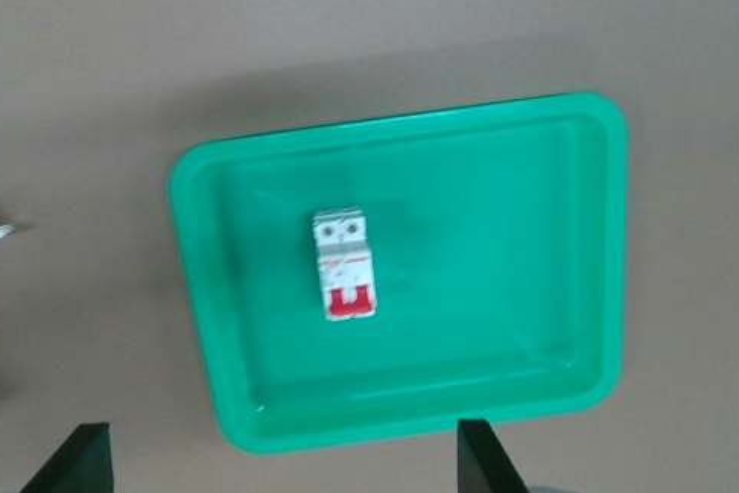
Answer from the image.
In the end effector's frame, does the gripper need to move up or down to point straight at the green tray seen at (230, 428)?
Down.
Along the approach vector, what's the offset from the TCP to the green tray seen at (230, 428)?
0.302 metres.
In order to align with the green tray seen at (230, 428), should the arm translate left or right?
Left.
